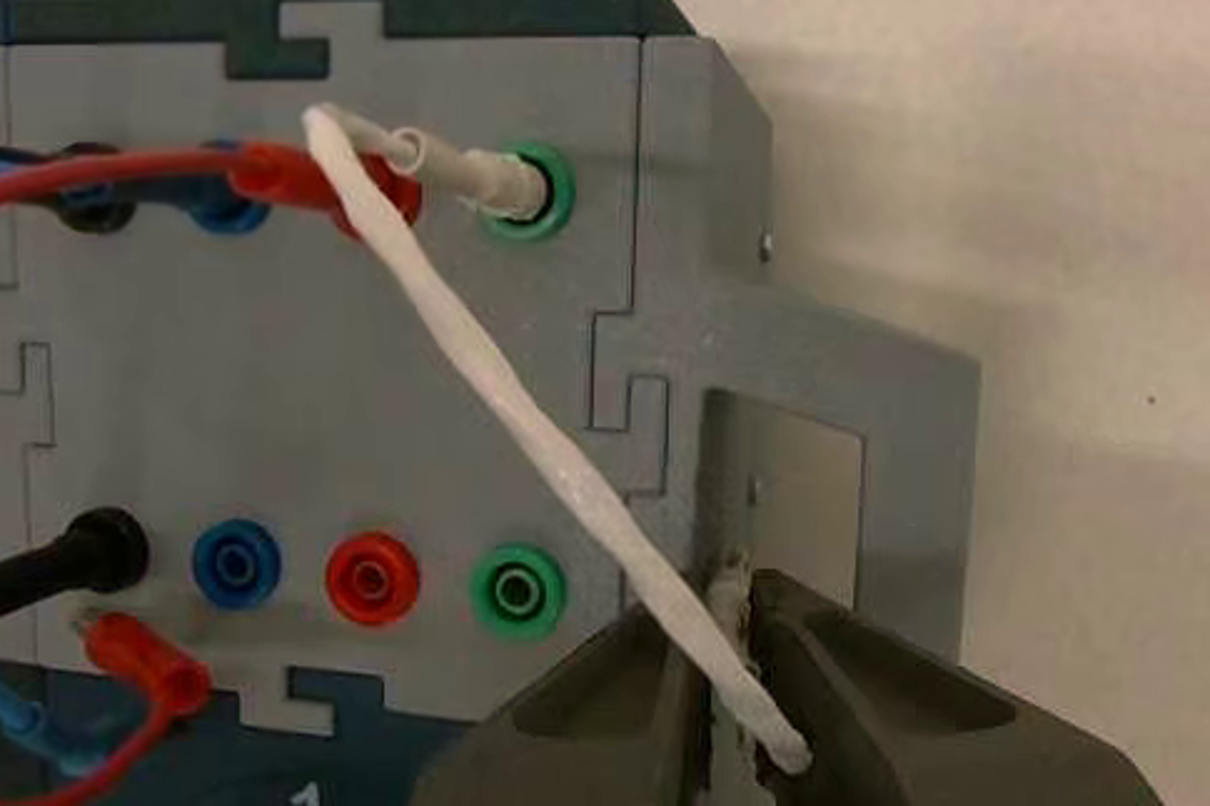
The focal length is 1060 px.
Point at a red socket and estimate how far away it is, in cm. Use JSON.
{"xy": [372, 582], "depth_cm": 15.8}
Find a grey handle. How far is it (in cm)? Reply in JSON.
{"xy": [919, 427], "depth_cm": 13.9}
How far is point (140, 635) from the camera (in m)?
0.149
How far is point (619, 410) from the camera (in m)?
0.147
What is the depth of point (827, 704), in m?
0.096
